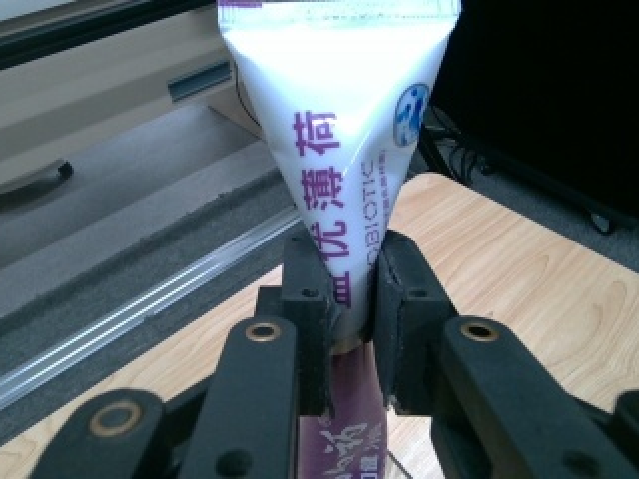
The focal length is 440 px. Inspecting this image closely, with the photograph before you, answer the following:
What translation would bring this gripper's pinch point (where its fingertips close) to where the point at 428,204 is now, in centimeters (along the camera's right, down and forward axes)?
(12.0, -4.8, 39.4)

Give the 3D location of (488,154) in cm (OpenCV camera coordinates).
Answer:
(53.4, -27.0, 139.7)

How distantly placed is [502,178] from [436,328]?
1562 millimetres

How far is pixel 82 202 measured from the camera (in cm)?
153.0

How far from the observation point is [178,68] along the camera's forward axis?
126.1 centimetres

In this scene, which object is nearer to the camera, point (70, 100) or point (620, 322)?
point (620, 322)

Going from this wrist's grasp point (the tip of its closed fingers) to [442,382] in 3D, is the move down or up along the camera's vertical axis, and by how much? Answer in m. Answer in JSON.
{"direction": "down", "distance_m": 0.017}

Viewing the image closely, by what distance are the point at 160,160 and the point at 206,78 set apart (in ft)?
1.593

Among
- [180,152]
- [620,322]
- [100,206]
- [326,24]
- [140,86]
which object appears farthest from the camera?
[180,152]

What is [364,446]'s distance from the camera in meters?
0.114

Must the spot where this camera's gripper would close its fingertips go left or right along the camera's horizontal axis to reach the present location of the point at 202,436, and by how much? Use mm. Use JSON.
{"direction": "left", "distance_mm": 19}

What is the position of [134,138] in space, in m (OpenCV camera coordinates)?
(-0.793, -0.432, 1.820)

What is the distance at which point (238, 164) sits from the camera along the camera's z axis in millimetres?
1640

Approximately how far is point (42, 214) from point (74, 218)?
13.4 cm

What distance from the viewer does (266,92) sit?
0.077m

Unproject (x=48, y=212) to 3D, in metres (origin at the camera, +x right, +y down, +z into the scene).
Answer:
(-0.970, -0.097, 1.505)

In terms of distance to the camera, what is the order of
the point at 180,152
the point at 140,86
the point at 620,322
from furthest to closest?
the point at 180,152, the point at 140,86, the point at 620,322

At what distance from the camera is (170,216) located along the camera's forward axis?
4.756ft

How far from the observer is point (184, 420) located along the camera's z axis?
0.066 metres

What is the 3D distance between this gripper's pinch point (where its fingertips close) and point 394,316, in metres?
0.034

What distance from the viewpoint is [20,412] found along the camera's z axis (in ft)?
3.281

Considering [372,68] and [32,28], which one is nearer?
[372,68]

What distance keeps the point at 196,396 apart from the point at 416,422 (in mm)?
302

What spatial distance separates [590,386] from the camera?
34.4 cm

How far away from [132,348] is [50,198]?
0.812 meters

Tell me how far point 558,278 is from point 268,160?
4.413 ft
